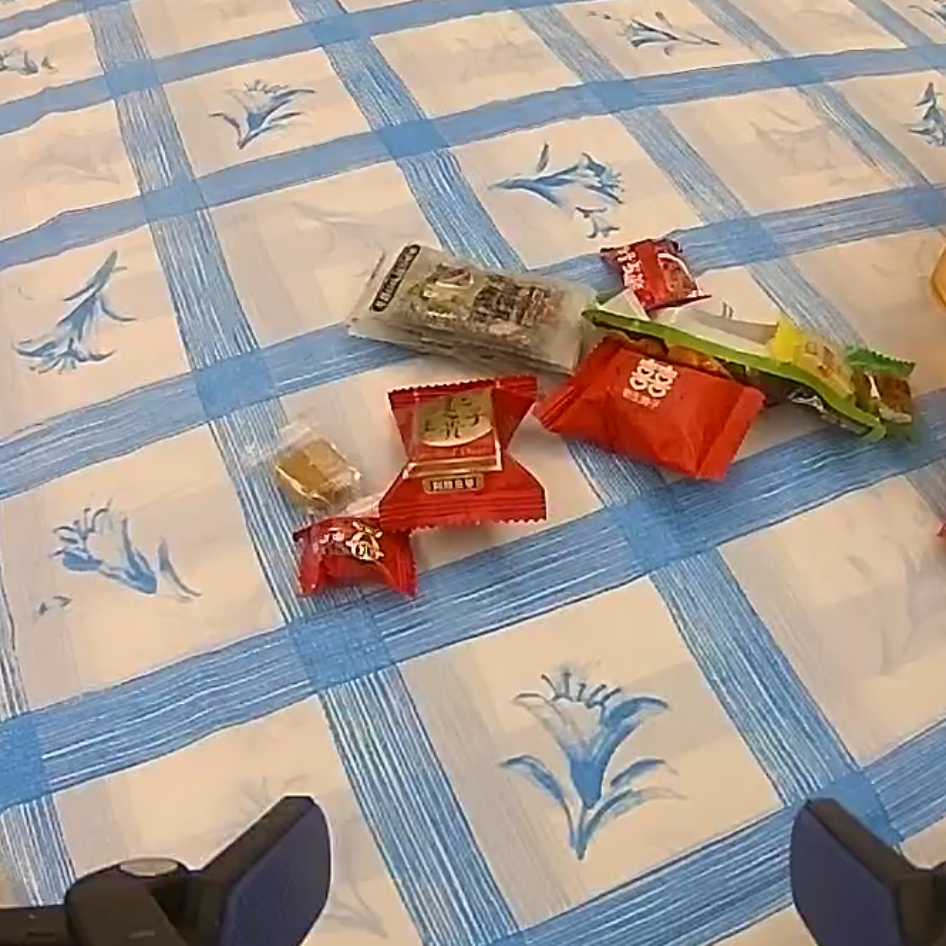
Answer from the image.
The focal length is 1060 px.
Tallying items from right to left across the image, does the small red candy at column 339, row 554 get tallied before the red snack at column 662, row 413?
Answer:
no
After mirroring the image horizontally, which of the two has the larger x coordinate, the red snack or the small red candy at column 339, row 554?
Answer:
the small red candy
